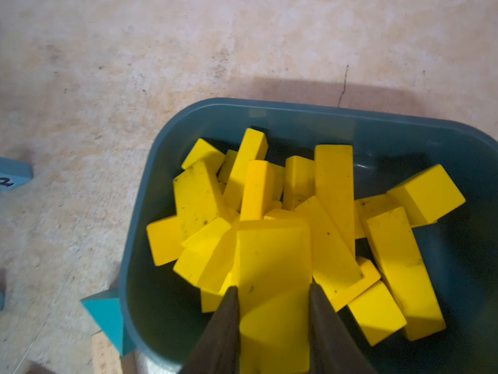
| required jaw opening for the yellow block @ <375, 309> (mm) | 30 |
